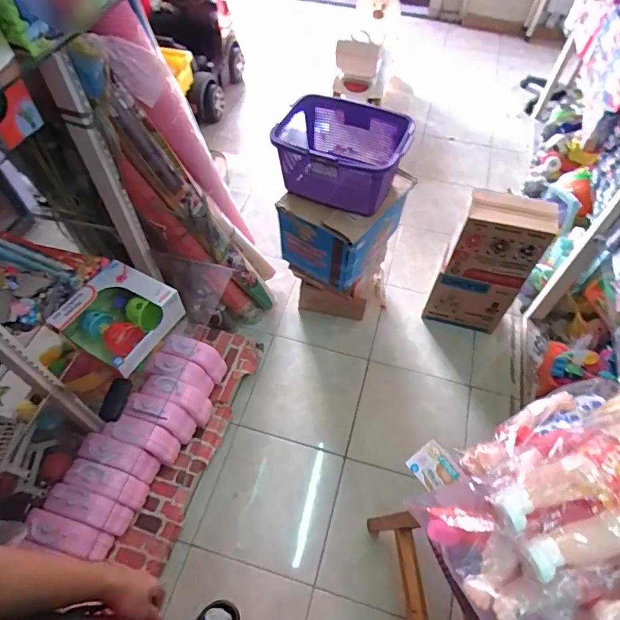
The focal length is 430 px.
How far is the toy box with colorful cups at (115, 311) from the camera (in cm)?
114.4
